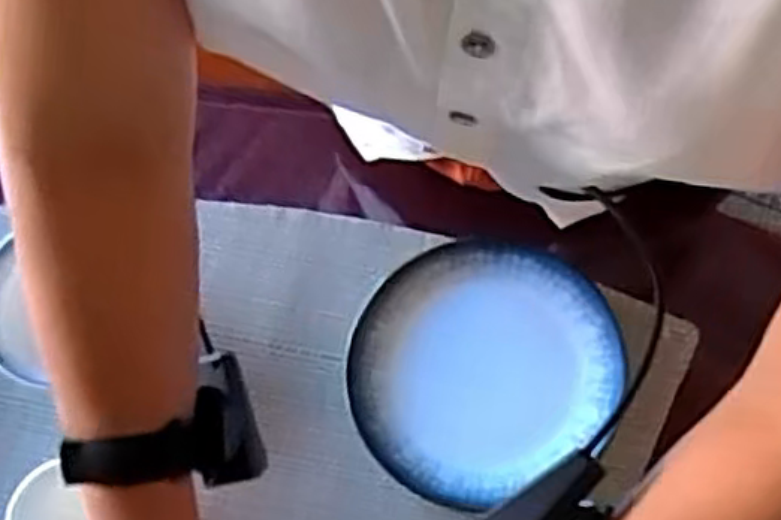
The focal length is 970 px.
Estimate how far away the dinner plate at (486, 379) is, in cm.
63.2
